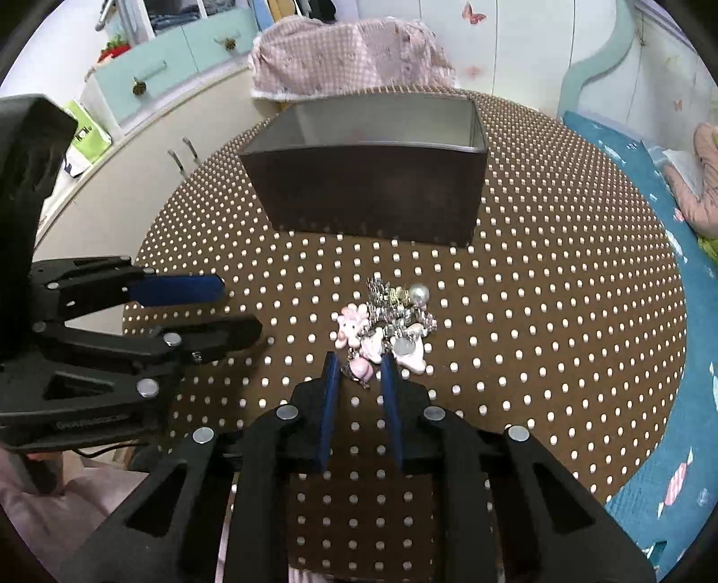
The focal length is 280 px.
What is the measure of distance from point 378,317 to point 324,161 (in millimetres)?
88

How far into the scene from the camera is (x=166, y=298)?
5.01 inches

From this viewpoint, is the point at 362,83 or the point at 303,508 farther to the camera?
the point at 362,83

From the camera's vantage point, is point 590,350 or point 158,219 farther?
point 158,219

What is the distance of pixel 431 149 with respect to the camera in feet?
0.375

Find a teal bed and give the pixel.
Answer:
(651, 189)

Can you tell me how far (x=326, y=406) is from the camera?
0.085 meters

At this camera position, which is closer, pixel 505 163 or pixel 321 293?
pixel 321 293

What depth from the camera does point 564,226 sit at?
0.161 m

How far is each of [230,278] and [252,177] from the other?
0.070 metres

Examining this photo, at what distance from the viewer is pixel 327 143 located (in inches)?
4.98

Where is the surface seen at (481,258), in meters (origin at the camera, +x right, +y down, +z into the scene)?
(0.075, -0.021, 0.157)

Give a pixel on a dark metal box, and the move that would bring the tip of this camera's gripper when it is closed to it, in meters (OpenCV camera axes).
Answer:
(373, 189), offset (0.007, -0.093, 0.015)

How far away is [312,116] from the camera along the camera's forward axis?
0.168 meters

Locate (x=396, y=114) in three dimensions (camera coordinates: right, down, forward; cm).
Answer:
(2.4, -11.1, 14.5)

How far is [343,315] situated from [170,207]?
265 millimetres

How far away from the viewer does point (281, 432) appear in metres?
0.068

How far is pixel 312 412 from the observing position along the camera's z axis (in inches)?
3.19

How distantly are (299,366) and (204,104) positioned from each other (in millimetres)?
1015
